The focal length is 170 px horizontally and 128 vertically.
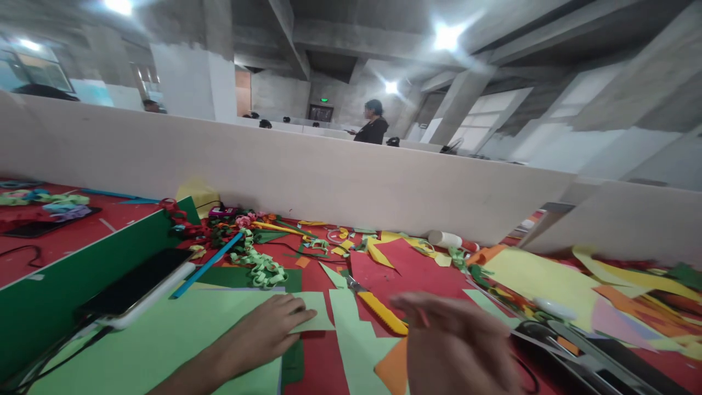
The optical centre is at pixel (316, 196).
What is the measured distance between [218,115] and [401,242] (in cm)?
205.7

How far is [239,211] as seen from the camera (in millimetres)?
610

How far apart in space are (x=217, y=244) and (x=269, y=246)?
14.0 cm

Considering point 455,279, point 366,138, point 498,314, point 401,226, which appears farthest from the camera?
point 366,138

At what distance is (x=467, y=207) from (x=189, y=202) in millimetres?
923

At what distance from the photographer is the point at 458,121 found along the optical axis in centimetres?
389.0

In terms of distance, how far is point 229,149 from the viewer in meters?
0.520

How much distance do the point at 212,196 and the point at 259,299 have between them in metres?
0.482

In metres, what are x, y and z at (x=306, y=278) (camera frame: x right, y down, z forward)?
(-0.025, 0.272, 0.428)

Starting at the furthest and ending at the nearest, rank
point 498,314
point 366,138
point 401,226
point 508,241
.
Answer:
point 366,138, point 508,241, point 401,226, point 498,314

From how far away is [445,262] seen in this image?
0.571m

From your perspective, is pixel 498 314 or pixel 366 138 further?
pixel 366 138

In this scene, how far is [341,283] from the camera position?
42.3 cm

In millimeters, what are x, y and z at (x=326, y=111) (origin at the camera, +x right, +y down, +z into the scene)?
(331, -3520, 5469)

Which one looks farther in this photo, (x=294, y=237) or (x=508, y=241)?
(x=508, y=241)

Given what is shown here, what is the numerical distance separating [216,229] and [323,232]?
1.134 feet

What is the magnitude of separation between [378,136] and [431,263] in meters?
1.831

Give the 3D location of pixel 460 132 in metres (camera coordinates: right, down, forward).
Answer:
(3.464, -1.990, 4.119)

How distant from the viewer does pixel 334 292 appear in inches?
15.82

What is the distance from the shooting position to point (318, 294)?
0.393 meters

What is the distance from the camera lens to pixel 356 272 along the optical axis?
462 mm

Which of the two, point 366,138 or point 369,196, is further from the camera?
point 366,138

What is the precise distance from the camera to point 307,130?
9.933ft
